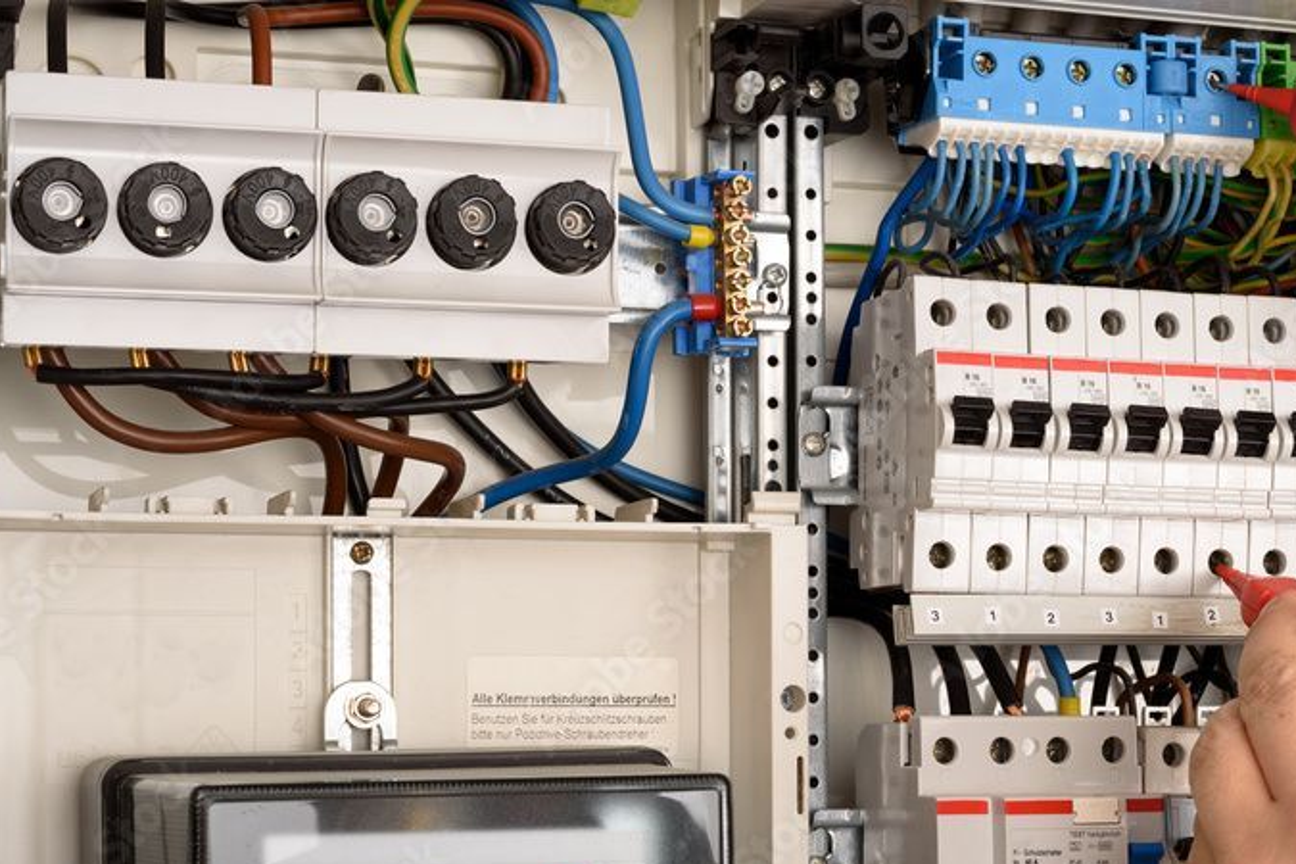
depth check: the blue terminal connector block near column 1085, row 98 vs the spot at column 206, row 840, which is farther

the blue terminal connector block near column 1085, row 98

How far is the spot at column 390, row 123 from where the picture was taken? Use centimetres.

97.3 cm

how far the blue terminal connector block near column 1085, row 98 from the spot at column 390, row 123
Use centimetres.

24.3 cm

Along the viewing direction, how far away is the spot at column 240, row 168? Use centimetres.

96.8 cm

